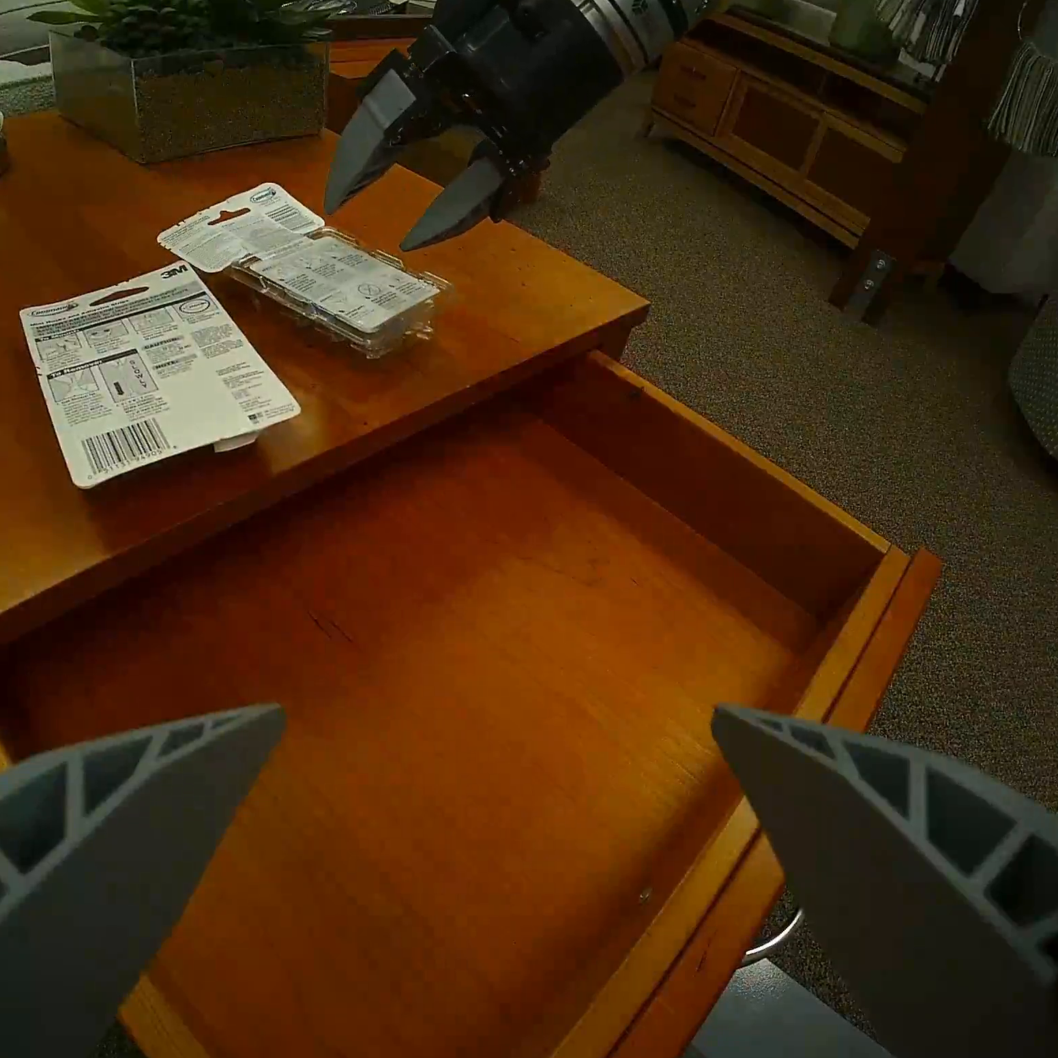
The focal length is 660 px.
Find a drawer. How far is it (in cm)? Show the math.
Location: (696, 84)
Edges: (679, 120), (705, 53)
Size in the image = sqrt((705 - 679)**2 + (120 - 53)**2) = 72 px
Physical size ~ 32.0 cm
Distance = focal length * physical size / size in the image = 660 * 32.0 / 72 = 293.3 cm
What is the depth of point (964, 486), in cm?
156.9
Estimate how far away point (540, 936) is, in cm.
28.7
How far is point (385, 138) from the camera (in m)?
0.313
